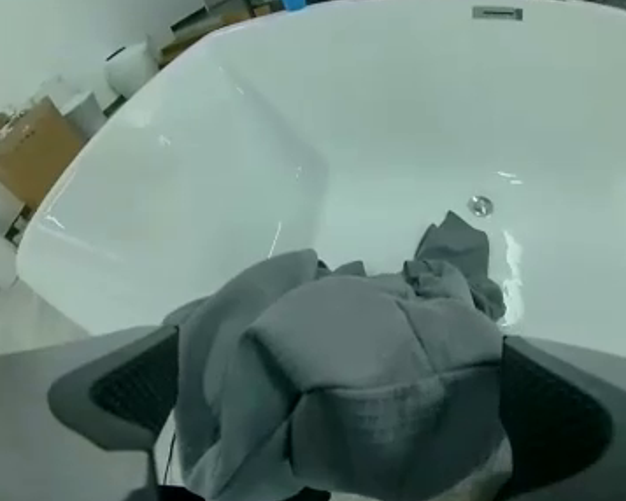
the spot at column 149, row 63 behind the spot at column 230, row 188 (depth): 137.1 centimetres
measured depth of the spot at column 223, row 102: 58.2 centimetres
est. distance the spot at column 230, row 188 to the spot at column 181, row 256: 20.0 centimetres
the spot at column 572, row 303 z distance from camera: 47.9 centimetres
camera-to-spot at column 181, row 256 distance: 50.8 centimetres
